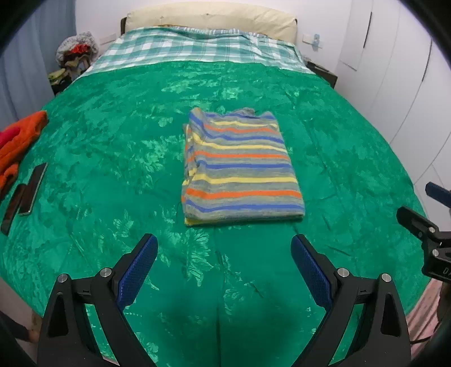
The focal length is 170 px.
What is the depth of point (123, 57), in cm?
90.8
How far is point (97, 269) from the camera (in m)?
0.171
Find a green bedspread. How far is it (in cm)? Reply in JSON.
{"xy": [112, 127], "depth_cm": 35.6}
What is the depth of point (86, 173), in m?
0.266
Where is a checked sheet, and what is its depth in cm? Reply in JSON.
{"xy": [197, 47], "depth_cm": 94.1}
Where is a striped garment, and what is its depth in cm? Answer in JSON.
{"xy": [240, 166], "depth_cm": 27.8}
